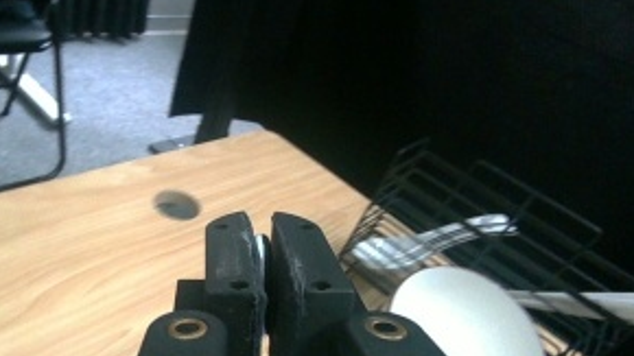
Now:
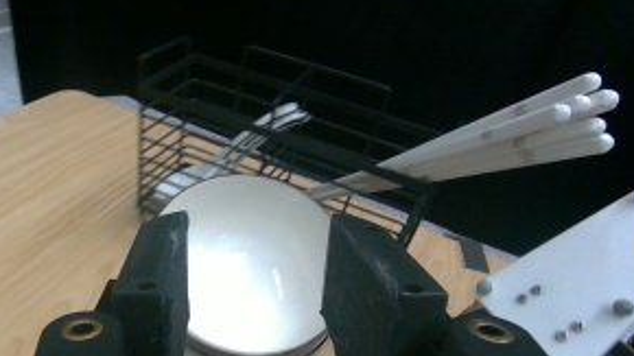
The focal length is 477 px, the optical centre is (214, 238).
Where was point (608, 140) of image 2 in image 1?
out of view
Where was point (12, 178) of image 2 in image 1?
[228, 200]
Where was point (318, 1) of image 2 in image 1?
[477, 91]
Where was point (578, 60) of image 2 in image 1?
out of view
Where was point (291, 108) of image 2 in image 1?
[502, 219]
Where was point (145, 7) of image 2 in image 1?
[305, 52]
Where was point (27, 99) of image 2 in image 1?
[175, 105]
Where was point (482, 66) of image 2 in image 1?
[631, 196]
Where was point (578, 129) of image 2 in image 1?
out of view
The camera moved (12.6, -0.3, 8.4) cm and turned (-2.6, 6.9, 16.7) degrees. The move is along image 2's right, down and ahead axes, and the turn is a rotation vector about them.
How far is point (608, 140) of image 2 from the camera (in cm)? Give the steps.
Same point in image 1: out of view, so can't triangulate
Estimated depth ≈ 19.3 cm
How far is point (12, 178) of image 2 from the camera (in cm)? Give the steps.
Same point in image 1: (228, 200)
Lens distortion: small
With the camera's turn undone = (228, 200) rotated by (2.6, -6.9, -16.7) degrees = (156, 184)
Disparity in x = 156 − 12 = 144 px
Pixels from centre = 156 − 214 = -58 px
Depth = (focal length × move right − pixels from centre × move ahead) / disparity = (477 × 12.6 − (-58) × 8.4) / 144 = (6010.2 − (-487.2)) / 144 = 6497.4 / 144 = 45.1 cm
